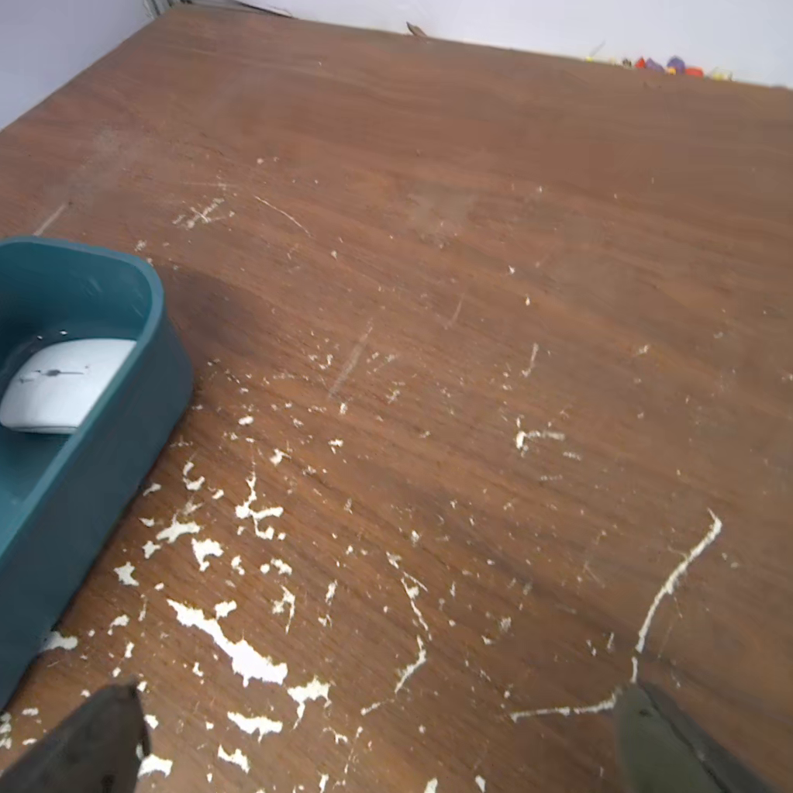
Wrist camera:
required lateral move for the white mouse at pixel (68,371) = left
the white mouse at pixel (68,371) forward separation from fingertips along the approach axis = 20.9 centimeters
